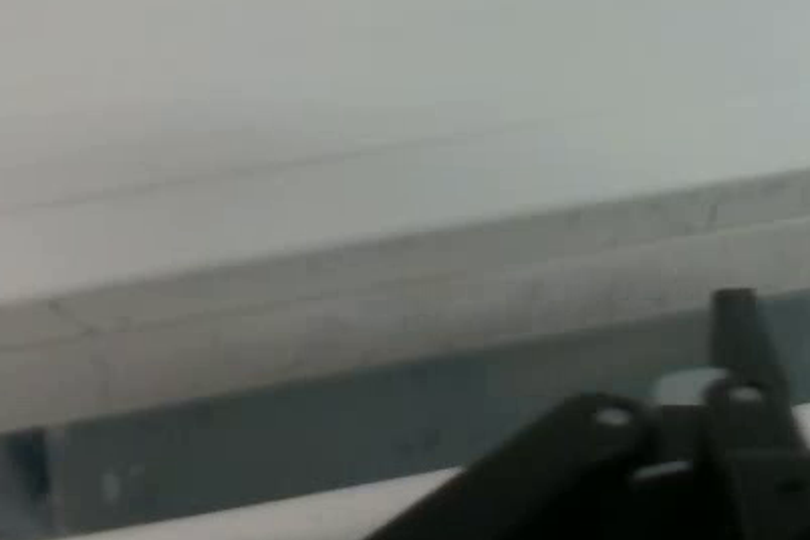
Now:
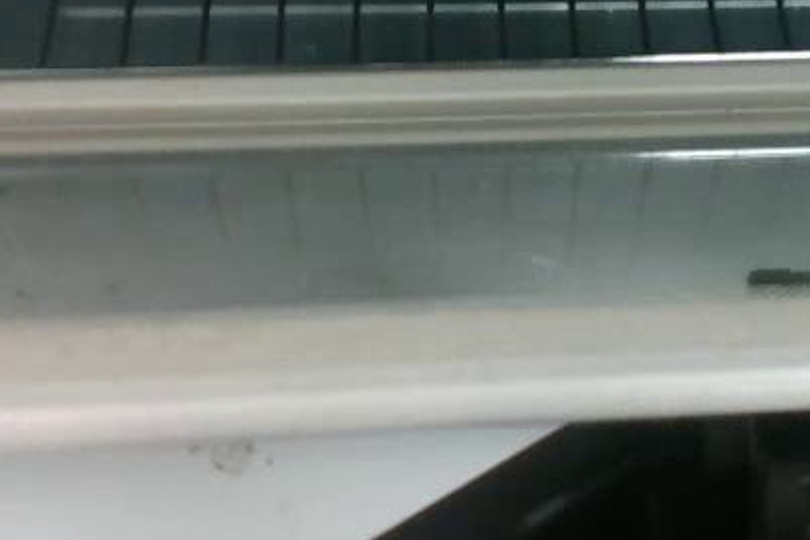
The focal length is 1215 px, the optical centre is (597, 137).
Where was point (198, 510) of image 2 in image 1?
out of view
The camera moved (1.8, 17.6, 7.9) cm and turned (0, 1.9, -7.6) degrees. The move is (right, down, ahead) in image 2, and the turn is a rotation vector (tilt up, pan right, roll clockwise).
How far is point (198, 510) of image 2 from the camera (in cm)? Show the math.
Match in image 1: out of view, so can't triangulate
Depth by eye ~ 32.7 cm
